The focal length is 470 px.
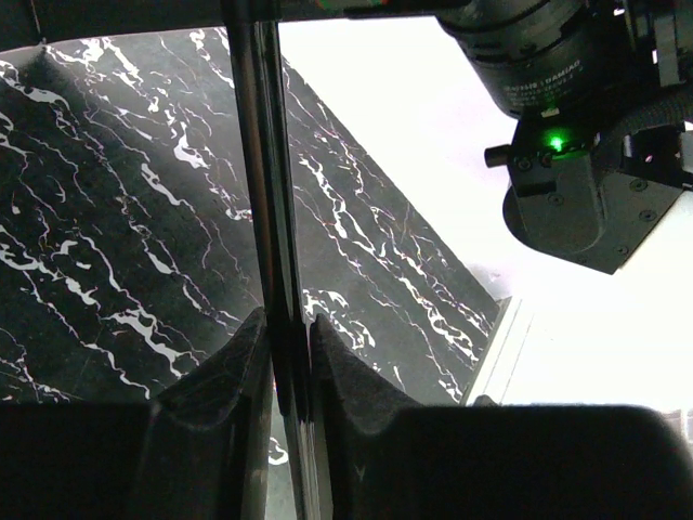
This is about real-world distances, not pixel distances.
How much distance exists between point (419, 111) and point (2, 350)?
525 mm

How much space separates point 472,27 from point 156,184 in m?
0.342

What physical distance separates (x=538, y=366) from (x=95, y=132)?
636 millimetres

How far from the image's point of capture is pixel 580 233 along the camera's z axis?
0.228 meters

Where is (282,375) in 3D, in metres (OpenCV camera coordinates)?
(-0.017, 0.030, 0.123)

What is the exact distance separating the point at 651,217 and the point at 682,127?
0.165ft

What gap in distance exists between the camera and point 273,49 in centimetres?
9.3

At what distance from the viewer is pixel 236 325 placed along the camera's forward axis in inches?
16.93

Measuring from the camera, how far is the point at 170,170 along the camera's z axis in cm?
45.2

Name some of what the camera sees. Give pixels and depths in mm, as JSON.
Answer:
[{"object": "thin shaft", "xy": [267, 164], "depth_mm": 100}]

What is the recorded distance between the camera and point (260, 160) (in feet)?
0.327

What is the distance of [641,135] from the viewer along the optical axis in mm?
233

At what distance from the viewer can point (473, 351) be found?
0.621 meters

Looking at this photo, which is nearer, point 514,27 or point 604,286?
point 514,27

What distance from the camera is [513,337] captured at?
2.241 ft

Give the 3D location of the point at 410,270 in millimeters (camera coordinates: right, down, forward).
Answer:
(80, 13, 609)

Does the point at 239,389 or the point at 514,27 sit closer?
the point at 239,389
